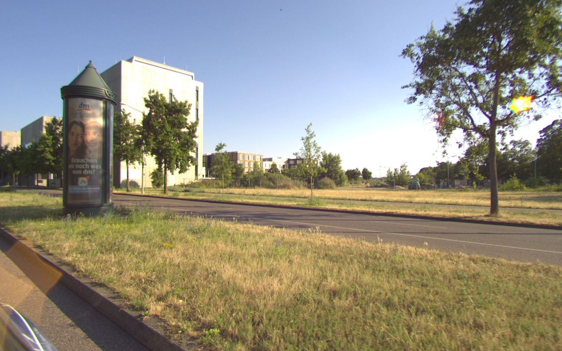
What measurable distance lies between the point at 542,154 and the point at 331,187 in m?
47.3

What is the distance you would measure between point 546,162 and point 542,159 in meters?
1.09

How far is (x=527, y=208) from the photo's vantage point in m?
18.2

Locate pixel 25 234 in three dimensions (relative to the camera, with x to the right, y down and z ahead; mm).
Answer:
(-6032, 1351, 7387)

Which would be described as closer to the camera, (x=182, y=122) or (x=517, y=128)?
(x=517, y=128)

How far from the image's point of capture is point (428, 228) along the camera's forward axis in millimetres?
10987

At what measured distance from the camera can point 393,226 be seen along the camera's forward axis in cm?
1130

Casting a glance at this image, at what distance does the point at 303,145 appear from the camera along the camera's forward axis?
68.6ft

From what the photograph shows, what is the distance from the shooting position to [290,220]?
13.0m

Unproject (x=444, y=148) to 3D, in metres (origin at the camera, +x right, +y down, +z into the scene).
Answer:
(9.58, -1.53, 18.46)

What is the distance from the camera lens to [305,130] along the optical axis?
2090 centimetres

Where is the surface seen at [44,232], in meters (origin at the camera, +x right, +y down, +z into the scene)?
(-5.59, 1.31, 7.38)

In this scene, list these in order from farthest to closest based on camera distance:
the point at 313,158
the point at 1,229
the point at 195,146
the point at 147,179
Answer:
the point at 147,179 > the point at 195,146 > the point at 313,158 > the point at 1,229

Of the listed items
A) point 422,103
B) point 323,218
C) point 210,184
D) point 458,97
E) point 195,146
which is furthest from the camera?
point 210,184

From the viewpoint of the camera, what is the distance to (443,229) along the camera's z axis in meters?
10.5

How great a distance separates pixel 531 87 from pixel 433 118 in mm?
4225

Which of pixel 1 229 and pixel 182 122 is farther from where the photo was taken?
pixel 182 122

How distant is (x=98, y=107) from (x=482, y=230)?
44.4 ft

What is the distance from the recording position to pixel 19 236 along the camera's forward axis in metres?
7.44

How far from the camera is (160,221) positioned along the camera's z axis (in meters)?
9.19

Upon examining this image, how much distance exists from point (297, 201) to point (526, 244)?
1783 centimetres

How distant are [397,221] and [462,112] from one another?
610cm
